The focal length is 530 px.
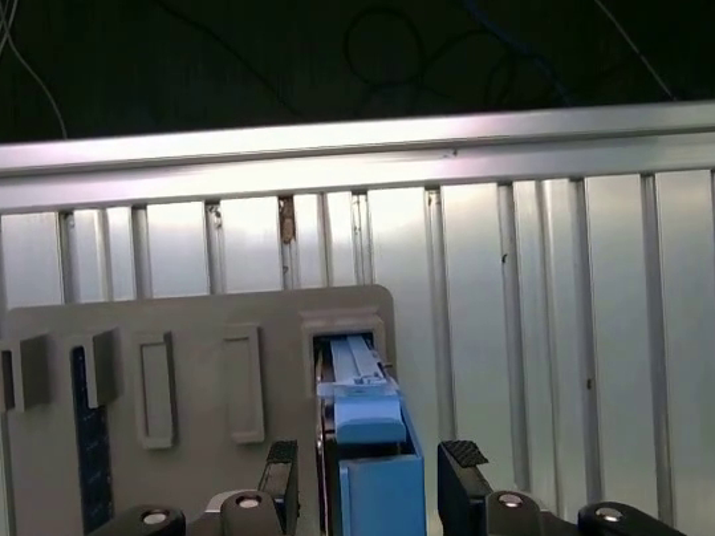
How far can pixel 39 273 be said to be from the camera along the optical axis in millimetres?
278

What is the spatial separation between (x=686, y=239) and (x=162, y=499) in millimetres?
318

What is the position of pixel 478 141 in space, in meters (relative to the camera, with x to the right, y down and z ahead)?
(0.065, -0.069, 0.288)

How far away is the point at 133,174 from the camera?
280 mm

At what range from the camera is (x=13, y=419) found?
0.27m

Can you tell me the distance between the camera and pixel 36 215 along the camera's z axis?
10.90 inches

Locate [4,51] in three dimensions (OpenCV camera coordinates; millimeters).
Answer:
(-751, -462, 1072)

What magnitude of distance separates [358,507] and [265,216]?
0.18 m

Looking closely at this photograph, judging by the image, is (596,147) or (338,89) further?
(338,89)

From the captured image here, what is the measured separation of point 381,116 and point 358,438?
41.82 inches

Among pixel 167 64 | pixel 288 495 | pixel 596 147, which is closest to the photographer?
pixel 288 495

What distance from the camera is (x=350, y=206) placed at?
0.29m

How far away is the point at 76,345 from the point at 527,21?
1.16 m

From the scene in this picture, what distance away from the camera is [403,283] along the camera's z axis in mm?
289

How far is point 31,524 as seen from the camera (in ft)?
0.90

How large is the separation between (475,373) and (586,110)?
6.13 inches

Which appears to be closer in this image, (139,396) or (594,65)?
(139,396)

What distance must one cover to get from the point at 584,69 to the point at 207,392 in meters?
1.15

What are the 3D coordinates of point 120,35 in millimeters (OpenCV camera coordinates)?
(-504, -494, 1082)

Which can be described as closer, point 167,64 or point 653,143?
point 653,143

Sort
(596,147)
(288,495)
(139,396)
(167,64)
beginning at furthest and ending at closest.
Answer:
(167,64) → (596,147) → (139,396) → (288,495)

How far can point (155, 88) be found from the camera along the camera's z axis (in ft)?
3.58

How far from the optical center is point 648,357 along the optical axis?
0.30 m
